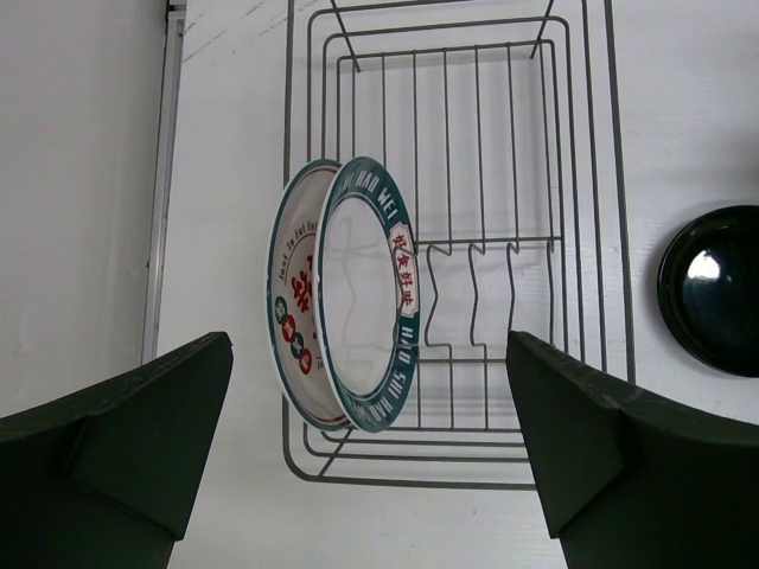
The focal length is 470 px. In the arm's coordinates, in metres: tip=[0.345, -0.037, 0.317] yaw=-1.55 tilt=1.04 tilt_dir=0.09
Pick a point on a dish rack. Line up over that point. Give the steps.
Dish rack: at (483, 100)
Going straight down, the gripper lands at: (414, 353)
Gap right in the picture ≈ 0.072 m
Gap up in the picture ≈ 0.250 m
Picture right, in the arm's axes = (cos(yaw), sin(yaw)) = (cos(-1.55), sin(-1.55)) = (0.021, -1.000)
Picture up, in the arm's axes = (-sin(yaw), cos(yaw)) = (1.000, 0.021)
Move = gap right × picture right + gap up × picture up = 0.072 × (0.021, -1.000) + 0.250 × (1.000, 0.021) = (0.252, -0.067) m
Target = tip + move = (0.345, -0.037) + (0.252, -0.067) = (0.597, -0.104) m
Length of the move = √(0.252² + (-0.067)²) = 0.261 m
Lined up before the move (within 0.02 m)? 0.261 ≥ 0.02, so no
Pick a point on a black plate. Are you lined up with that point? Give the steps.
Black plate: at (709, 263)
Going straight down, the gripper lands at: (414, 353)
Gap right in the picture ≈ 0.267 m
Gap up in the picture ≈ 0.078 m
Picture right, in the arm's axes = (cos(yaw), sin(yaw)) = (cos(-1.55), sin(-1.55)) = (0.021, -1.000)
Picture up, in the arm's axes = (-sin(yaw), cos(yaw)) = (1.000, 0.021)
Move = gap right × picture right + gap up × picture up = 0.267 × (0.021, -1.000) + 0.078 × (1.000, 0.021) = (0.084, -0.265) m
Target = tip + move = (0.345, -0.037) + (0.084, -0.265) = (0.429, -0.302) m
Length of the move = √(0.084² + (-0.265)²) = 0.278 m
Lined up (within 0.02 m)? 0.278 ≥ 0.02, so no
